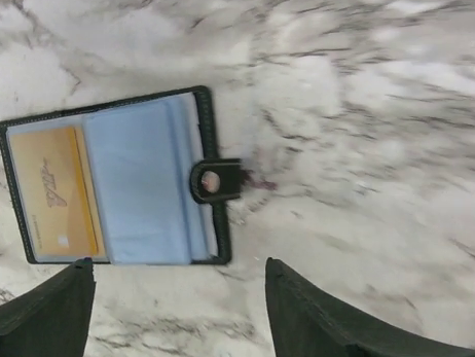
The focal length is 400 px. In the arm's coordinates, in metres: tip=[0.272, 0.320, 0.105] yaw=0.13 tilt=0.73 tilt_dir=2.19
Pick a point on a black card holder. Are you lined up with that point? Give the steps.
Black card holder: at (215, 178)
Where the gripper would land if it went straight down: (247, 216)
Error right in the image ≈ -0.007 m
Error up in the image ≈ 0.026 m
Image right, in the arm's axes = (cos(yaw), sin(yaw)) = (cos(0.13), sin(0.13)) = (0.992, 0.130)
Image up, in the arm's axes = (-sin(yaw), cos(yaw)) = (-0.130, 0.992)
Move = error right × image right + error up × image up = -0.007 × (0.992, 0.130) + 0.026 × (-0.130, 0.992) = (-0.010, 0.025) m
Target = tip + move = (0.272, 0.320) + (-0.010, 0.025) = (0.262, 0.345) m
Distance to move = √((-0.010)² + 0.025²) = 0.027 m
Lined up (within 0.02 m)? 0.027 ≥ 0.02, so no
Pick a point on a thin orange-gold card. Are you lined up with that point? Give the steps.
Thin orange-gold card: at (50, 161)
Where the gripper would land if it went straight down: (247, 216)
Error right in the image ≈ -0.132 m
Error up in the image ≈ 0.030 m
Image right, in the arm's axes = (cos(yaw), sin(yaw)) = (cos(0.13), sin(0.13)) = (0.992, 0.130)
Image up, in the arm's axes = (-sin(yaw), cos(yaw)) = (-0.130, 0.992)
Move = error right × image right + error up × image up = -0.132 × (0.992, 0.130) + 0.030 × (-0.130, 0.992) = (-0.135, 0.013) m
Target = tip + move = (0.272, 0.320) + (-0.135, 0.013) = (0.137, 0.333) m
Distance to move = √((-0.135)² + 0.013²) = 0.136 m
Lined up (within 0.02 m)? 0.136 ≥ 0.02, so no
